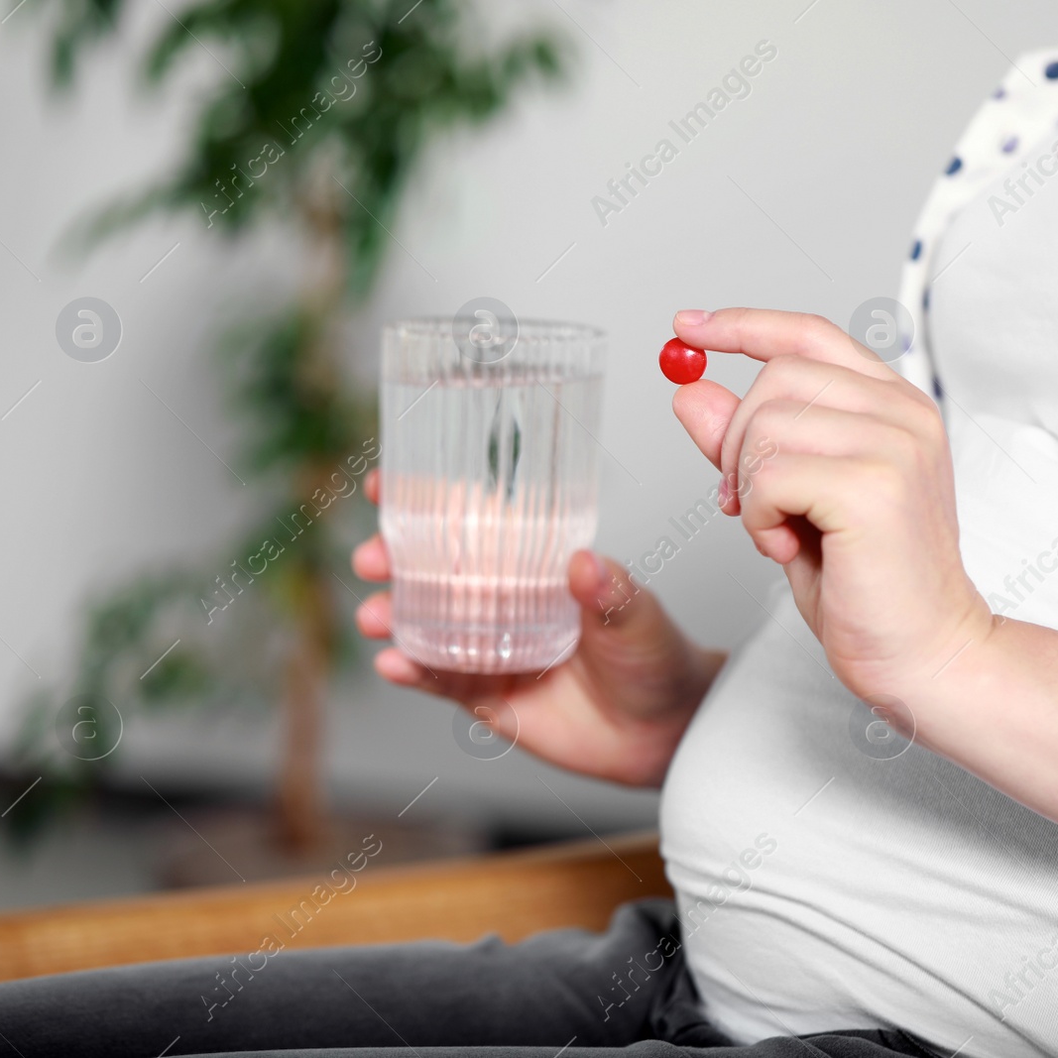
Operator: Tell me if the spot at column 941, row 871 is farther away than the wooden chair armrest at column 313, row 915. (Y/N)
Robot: N
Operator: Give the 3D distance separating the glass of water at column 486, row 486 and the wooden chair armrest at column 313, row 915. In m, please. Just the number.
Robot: 0.170
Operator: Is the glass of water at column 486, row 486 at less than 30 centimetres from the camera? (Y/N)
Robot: N
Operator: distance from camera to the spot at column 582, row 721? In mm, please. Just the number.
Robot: 650
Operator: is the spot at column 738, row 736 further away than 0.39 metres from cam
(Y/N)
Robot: Y
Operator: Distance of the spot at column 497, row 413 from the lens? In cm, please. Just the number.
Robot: 56.6
